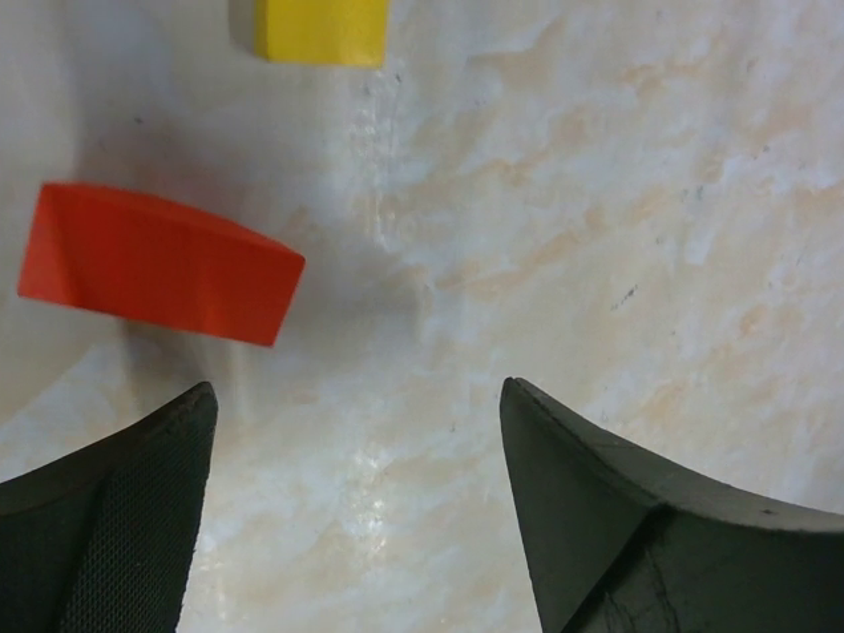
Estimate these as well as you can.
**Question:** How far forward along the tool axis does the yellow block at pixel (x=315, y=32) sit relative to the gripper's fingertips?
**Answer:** 3.6 cm

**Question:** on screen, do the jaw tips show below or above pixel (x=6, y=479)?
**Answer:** above

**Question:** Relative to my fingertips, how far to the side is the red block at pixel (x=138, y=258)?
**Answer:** 4.4 cm left

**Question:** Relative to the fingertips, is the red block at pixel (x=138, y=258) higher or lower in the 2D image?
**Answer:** higher

